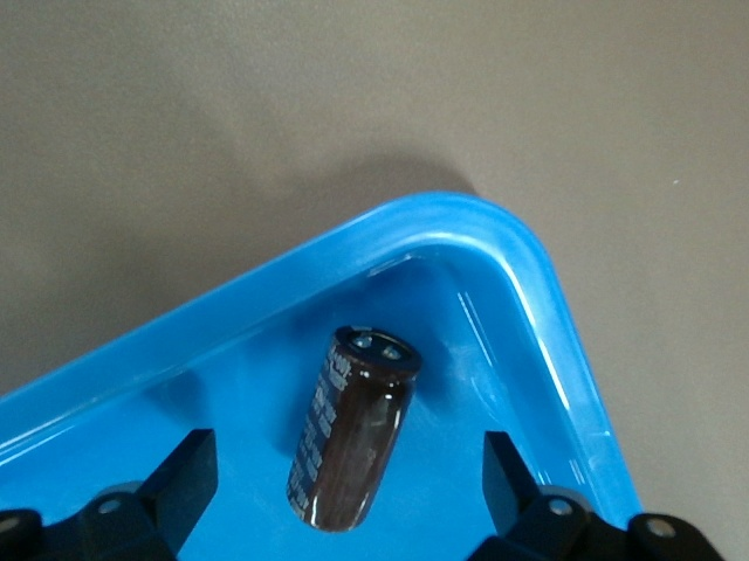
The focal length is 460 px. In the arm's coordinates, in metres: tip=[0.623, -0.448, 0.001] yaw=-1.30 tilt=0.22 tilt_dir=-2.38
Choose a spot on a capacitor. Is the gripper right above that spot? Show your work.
Capacitor: pixel (352, 440)
Going straight down, the gripper lands at: (349, 456)
Gap right in the image ≈ 0.001 m
Gap up in the image ≈ 0.025 m
Image right, in the arm's axes = (cos(yaw), sin(yaw)) = (cos(-1.30), sin(-1.30)) = (0.267, -0.964)
Image up, in the arm's axes = (-sin(yaw), cos(yaw)) = (0.964, 0.267)
Move = gap right × image right + gap up × image up = 0.001 × (0.267, -0.964) + 0.025 × (0.964, 0.267) = (0.024, 0.006) m
New position = tip + move = (0.623, -0.448) + (0.024, 0.006) = (0.647, -0.442) m
Distance to move = √(0.024² + 0.006²) = 0.025 m
Lined up (within 0.02 m)? 0.025 ≥ 0.02, so no
